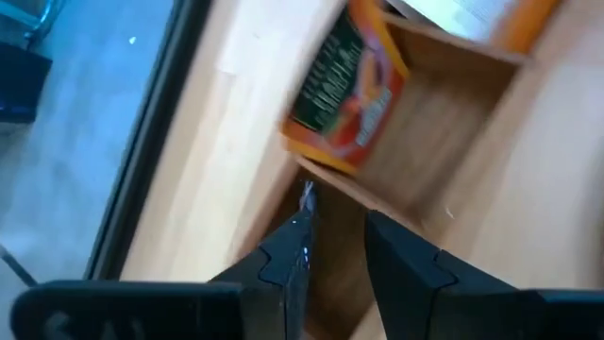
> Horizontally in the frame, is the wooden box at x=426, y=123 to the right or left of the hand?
Right
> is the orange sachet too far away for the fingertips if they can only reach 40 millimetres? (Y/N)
Y
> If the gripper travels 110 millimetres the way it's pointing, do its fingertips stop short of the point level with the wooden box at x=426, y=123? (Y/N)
N
